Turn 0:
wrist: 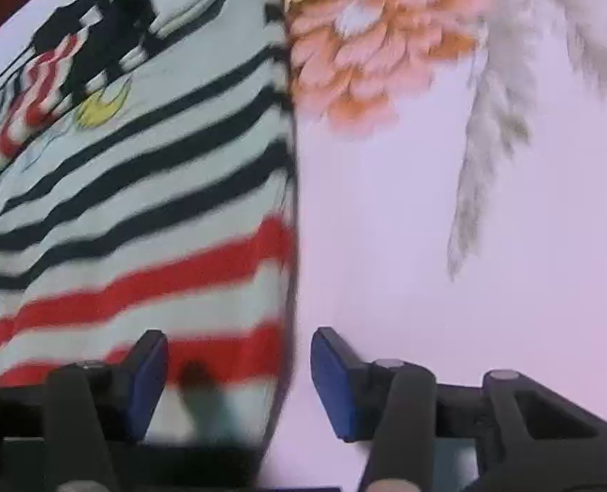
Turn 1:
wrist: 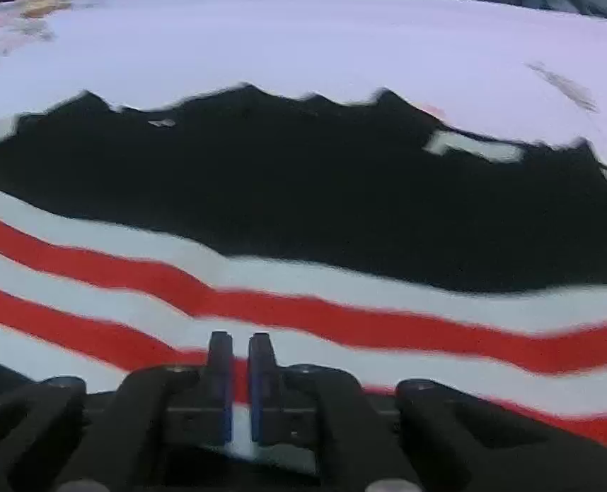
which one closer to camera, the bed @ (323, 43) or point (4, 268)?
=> point (4, 268)
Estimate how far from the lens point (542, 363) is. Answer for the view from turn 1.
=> approx. 0.176 metres
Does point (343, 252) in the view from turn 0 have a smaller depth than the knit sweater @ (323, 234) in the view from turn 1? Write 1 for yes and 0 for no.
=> 1
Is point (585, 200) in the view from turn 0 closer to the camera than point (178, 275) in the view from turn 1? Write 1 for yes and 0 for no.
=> 1
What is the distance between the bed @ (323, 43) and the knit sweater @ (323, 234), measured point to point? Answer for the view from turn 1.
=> approx. 0.203 metres
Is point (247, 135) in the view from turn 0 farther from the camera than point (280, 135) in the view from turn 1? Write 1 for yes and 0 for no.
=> 0
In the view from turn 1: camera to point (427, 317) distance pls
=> approx. 0.198 metres
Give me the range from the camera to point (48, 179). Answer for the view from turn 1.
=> approx. 0.275 metres
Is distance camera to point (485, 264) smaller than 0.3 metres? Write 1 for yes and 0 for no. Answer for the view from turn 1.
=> 1
